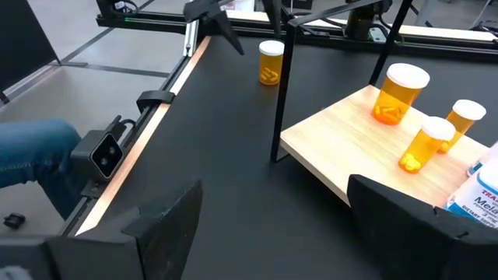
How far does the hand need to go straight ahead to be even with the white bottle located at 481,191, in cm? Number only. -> 7.9
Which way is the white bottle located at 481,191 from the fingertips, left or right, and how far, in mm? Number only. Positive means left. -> -176
